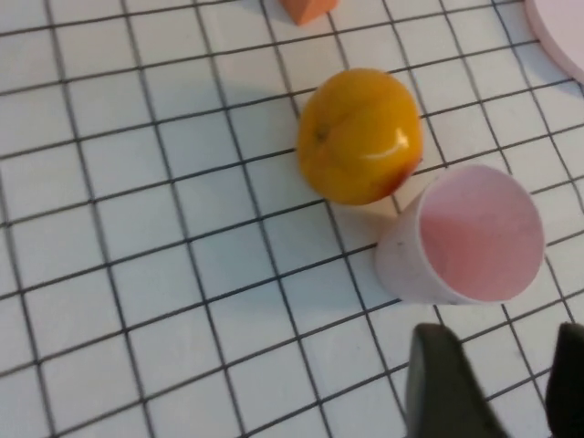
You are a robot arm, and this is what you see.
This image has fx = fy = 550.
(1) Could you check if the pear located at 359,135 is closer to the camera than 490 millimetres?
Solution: yes
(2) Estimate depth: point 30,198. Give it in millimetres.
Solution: 330 millimetres
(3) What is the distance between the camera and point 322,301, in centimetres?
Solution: 35.2 centimetres
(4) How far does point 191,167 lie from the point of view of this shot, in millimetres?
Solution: 356 millimetres
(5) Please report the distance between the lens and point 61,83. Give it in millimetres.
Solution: 354 millimetres
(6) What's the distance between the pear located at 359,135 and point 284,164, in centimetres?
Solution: 8.3 centimetres
